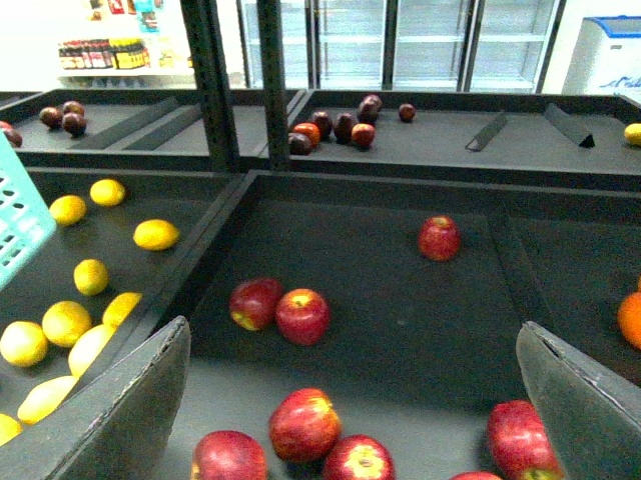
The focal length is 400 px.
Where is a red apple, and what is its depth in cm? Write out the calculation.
Position in the image: (305, 427)
Endpoints: (271, 442), (335, 411)
Apparent size = √((335 - 271)² + (442 - 411)²) = 71 px
Real size ≈ 8.0 cm
Depth = focal length · real size / apparent size = 400 · 8.0 / 71 = 45.1 cm
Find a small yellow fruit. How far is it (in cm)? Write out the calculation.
Position in the image: (154, 234)
Endpoints: (134, 235), (178, 235)
Apparent size = 178 - 134 = 44 px
Real size ≈ 8.7 cm
Depth = focal length · real size / apparent size = 400 · 8.7 / 44 = 79.1 cm
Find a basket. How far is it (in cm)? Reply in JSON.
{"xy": [27, 224], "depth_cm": 51.4}
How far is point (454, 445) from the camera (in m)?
0.478
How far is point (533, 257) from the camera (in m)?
0.791
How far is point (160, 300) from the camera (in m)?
0.599
